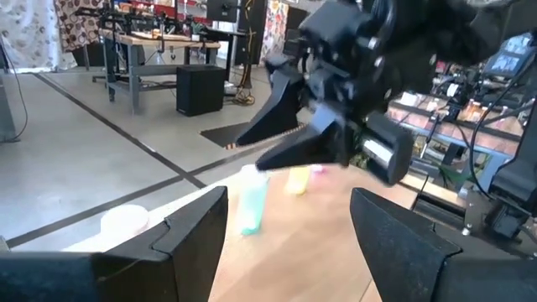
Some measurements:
For the fingertips to be even with the pale yellow bottle, the arm must advance 20.3 centimeters.
The sideways correction needed to align the end effector with the pale yellow bottle is 2.2 centimeters to the right.
